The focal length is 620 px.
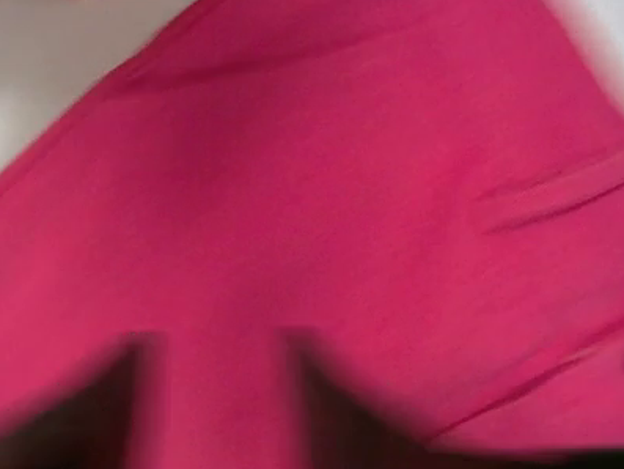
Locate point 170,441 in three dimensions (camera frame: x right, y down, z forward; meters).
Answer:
(-0.065, 0.095, 0.277)

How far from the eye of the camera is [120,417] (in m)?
0.090

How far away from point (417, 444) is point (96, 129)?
0.259 m

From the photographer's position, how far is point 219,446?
0.877 feet

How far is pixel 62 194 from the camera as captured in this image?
1.015 ft

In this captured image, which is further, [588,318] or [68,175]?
[68,175]

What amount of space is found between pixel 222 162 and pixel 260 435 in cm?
11.9

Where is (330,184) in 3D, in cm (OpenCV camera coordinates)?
(0.7, -2.0, 25.4)

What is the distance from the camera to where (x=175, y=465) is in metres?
0.274

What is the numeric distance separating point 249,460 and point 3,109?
0.783ft

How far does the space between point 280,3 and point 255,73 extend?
0.095 feet

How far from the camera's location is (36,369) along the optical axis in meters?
0.313

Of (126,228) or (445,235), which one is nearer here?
(445,235)

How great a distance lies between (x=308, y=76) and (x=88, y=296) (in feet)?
0.506

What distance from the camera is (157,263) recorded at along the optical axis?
0.287 m

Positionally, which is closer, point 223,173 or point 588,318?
point 588,318

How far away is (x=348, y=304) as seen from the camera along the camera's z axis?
25.3 cm

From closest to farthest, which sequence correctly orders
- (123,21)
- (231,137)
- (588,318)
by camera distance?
(588,318) < (231,137) < (123,21)

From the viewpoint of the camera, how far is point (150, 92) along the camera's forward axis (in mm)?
285

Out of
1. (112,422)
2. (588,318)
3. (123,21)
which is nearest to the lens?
(112,422)

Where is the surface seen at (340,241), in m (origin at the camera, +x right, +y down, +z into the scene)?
(0.011, 0.003, 0.253)

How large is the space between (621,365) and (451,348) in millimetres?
57

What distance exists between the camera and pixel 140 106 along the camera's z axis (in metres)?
0.288
